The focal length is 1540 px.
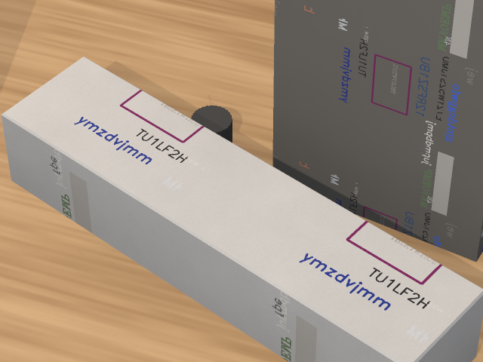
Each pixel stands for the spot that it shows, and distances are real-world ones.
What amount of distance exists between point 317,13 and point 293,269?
0.311ft

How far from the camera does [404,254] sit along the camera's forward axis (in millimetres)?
559

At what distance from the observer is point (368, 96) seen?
57.9 centimetres

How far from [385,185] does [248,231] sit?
68 millimetres

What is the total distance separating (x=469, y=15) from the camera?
529mm

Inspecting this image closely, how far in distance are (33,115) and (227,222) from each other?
0.098m

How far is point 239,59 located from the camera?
697 millimetres

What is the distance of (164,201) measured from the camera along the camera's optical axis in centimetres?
57.8

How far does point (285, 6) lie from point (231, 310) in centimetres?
11.6

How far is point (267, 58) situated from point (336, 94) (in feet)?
0.375

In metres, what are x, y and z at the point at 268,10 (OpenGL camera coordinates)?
(0.013, 0.080, -0.721)

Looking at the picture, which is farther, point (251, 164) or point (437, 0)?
point (251, 164)

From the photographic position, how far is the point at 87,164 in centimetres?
59.3

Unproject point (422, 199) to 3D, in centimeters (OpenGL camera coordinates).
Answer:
(7.1, -0.7, -60.0)

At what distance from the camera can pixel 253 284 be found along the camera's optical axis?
558 millimetres

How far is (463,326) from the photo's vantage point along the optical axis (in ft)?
1.786

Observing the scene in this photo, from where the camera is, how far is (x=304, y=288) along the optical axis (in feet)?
1.796

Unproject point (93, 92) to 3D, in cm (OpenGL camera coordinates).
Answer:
(-6.0, 3.6, -62.3)

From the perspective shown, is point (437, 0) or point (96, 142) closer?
point (437, 0)

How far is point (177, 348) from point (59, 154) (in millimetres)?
90
